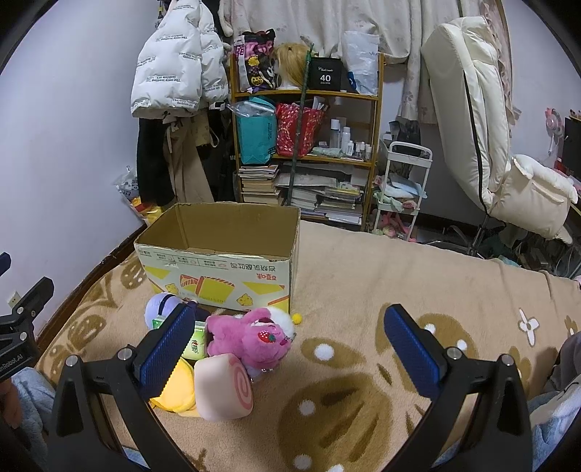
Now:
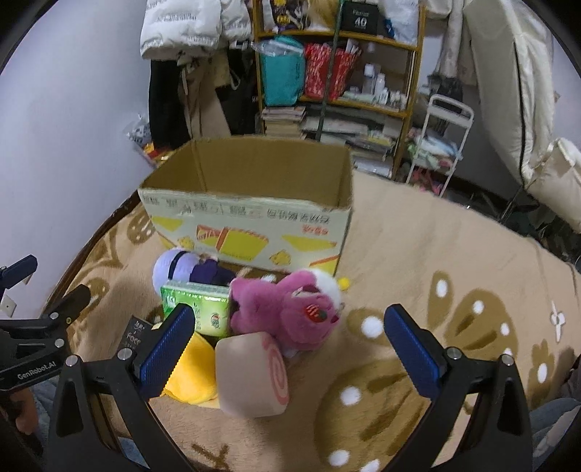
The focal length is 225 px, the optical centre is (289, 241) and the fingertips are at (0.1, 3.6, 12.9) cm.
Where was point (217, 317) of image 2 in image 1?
[196, 344]
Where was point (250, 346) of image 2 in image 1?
[220, 364]
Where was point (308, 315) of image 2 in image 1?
[260, 337]
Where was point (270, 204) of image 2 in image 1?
[232, 258]
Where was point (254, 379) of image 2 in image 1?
[223, 387]
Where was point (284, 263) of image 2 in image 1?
[248, 304]
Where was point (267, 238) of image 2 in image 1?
[232, 284]
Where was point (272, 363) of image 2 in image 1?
[237, 377]
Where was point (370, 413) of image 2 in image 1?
[327, 423]
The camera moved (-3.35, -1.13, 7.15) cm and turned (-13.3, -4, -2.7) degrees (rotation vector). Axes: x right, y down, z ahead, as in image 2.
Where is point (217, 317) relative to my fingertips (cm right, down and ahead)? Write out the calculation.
In image 1: (196, 344)
Lens distortion: too large to triangulate
Depth by eye ≈ 21.1 cm
Right of the camera ≈ -7.3 cm
Down from the camera ≈ 7.8 cm
Offset = (right, down, depth) - fingertips = (-7.3, 7.8, 21.1) - (0.1, 3.6, 12.9) = (-7.4, 4.2, 8.2) cm
Would closing now pinch that exact spot? no
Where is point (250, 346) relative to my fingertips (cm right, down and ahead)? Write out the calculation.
In image 1: (220, 364)
Lens distortion: too large to triangulate
Depth by eye ≈ 17.7 cm
Right of the camera ≈ -3.4 cm
Down from the camera ≈ 9.1 cm
Offset = (right, down, depth) - fingertips = (-3.4, 9.1, 17.7) - (0.1, 3.6, 12.9) = (-3.5, 5.5, 4.8) cm
Would closing now pinch that exact spot? no
